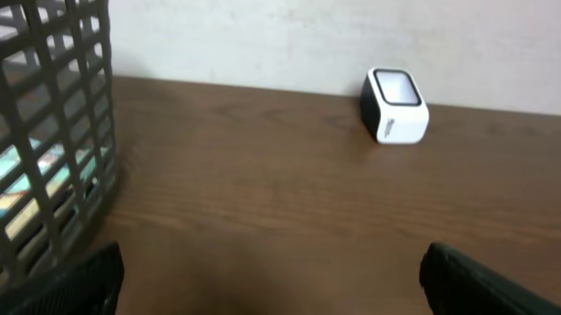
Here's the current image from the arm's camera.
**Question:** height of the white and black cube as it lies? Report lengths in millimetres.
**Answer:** 84

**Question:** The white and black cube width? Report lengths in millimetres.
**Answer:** 106

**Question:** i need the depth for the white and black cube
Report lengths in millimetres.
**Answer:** 494

